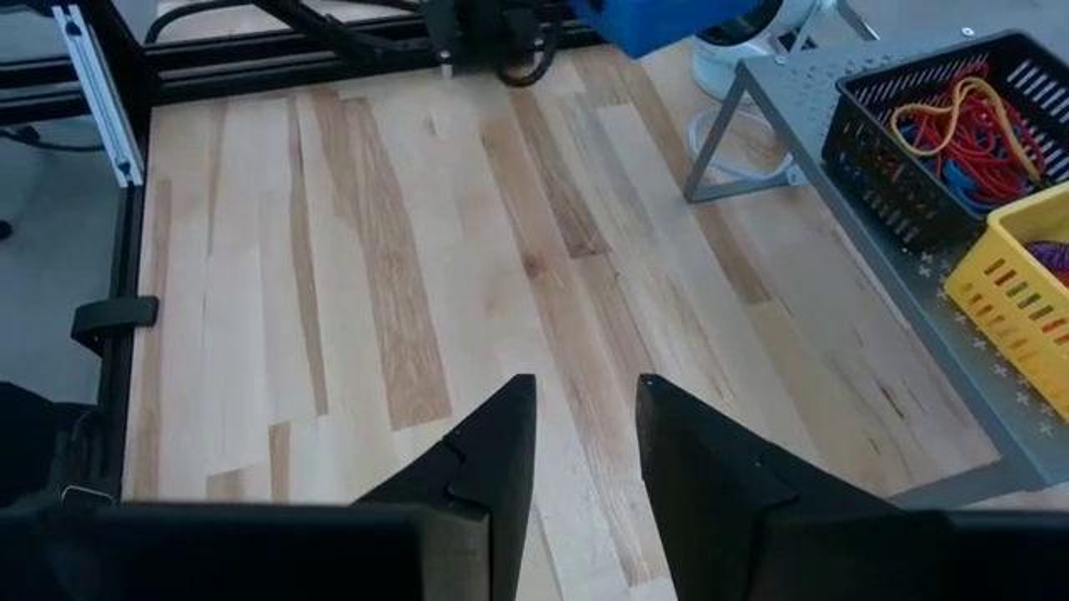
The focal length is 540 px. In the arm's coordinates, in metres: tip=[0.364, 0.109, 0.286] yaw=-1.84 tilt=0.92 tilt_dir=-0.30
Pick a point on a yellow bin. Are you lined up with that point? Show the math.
Yellow bin: pixel (1004, 289)
Where the gripper would land if lowered vertically: (535, 567)
Gap right in the image: about 0.228 m
Gap up in the image: about 0.107 m
Image right, in the arm's axes = (cos(yaw), sin(yaw)) = (cos(-1.84), sin(-1.84)) = (-0.266, -0.964)
Image up, in the arm's axes = (-sin(yaw), cos(yaw)) = (0.964, -0.266)
Move = gap right * image right + gap up * image up = 0.228 * (-0.266, -0.964) + 0.107 * (0.964, -0.266) = (0.042, -0.248) m
Goal = tip + move = (0.364, 0.109) + (0.042, -0.248) = (0.406, -0.139) m
Length of the move = sqrt(0.042^2 + (-0.248)^2) = 0.252 m
Lined up (within 0.02 m)? 0.252 >= 0.02, so no
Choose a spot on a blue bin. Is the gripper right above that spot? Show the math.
Blue bin: pixel (640, 24)
Where the gripper would land if lowered vertically: (535, 567)
Gap right in the image: about 0.069 m
Gap up in the image: about 0.344 m
Image right, in the arm's axes = (cos(yaw), sin(yaw)) = (cos(-1.84), sin(-1.84)) = (-0.266, -0.964)
Image up, in the arm's axes = (-sin(yaw), cos(yaw)) = (0.964, -0.266)
Move = gap right * image right + gap up * image up = 0.069 * (-0.266, -0.964) + 0.344 * (0.964, -0.266) = (0.313, -0.158) m
Goal = tip + move = (0.364, 0.109) + (0.313, -0.158) = (0.677, -0.049) m
Length of the move = sqrt(0.313^2 + (-0.158)^2) = 0.351 m
Lined up (within 0.02 m)? 0.351 >= 0.02, so no
